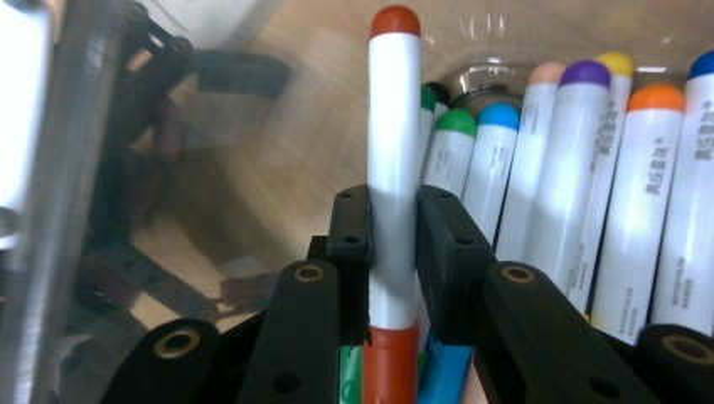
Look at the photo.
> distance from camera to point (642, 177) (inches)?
about 4.6 in
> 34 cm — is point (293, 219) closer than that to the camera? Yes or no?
yes
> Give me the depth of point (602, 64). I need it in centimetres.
about 12.5 cm
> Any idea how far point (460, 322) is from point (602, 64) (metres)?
about 0.107 m
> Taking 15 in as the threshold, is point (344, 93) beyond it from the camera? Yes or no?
no
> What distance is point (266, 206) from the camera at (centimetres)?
about 19.1 cm
